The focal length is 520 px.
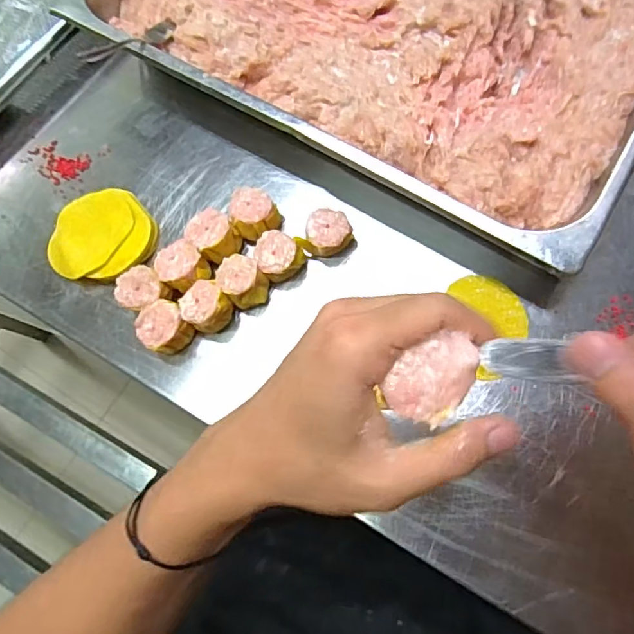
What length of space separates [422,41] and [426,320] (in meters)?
0.35

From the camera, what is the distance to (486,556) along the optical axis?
0.37 metres

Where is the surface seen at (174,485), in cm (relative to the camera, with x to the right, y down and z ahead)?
(-6.5, 7.8, 26.3)

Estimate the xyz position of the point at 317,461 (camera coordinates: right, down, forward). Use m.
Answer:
(0.002, 0.060, 0.223)

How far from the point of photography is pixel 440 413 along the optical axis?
8.44 inches

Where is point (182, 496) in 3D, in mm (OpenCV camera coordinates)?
(-60, 81, 254)

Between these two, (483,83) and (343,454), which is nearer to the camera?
(343,454)

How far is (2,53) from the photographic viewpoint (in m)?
0.57

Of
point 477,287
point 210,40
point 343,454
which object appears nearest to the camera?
point 343,454

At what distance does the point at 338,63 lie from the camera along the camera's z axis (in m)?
0.45

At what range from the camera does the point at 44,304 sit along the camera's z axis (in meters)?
0.48

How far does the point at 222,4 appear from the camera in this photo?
47.4cm

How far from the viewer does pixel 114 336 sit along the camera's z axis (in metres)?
0.46

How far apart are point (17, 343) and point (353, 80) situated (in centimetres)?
130.5

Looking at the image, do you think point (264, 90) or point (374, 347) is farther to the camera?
point (264, 90)

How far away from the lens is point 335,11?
0.49 m

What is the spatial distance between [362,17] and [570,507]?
1.514 ft

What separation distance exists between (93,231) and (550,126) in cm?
40.2

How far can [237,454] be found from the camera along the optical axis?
241mm

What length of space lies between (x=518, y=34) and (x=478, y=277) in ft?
0.81

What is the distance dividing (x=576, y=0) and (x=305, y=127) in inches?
11.12

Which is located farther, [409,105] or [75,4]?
[75,4]

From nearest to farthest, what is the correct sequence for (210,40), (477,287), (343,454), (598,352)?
(598,352), (343,454), (477,287), (210,40)
